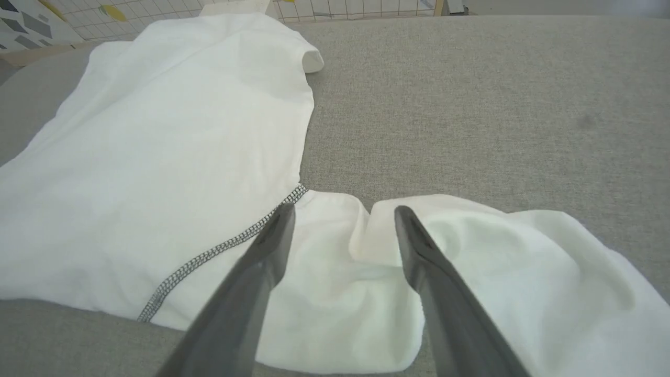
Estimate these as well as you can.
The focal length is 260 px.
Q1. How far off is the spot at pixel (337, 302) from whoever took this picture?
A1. 14.3 centimetres

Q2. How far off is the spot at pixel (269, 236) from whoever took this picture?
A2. 8.7 centimetres

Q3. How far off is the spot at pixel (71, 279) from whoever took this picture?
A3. 17.1 centimetres

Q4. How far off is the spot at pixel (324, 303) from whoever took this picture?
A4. 14.3 centimetres

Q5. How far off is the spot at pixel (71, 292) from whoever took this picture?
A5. 17.3 centimetres

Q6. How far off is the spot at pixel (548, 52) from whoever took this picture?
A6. 22.8 centimetres

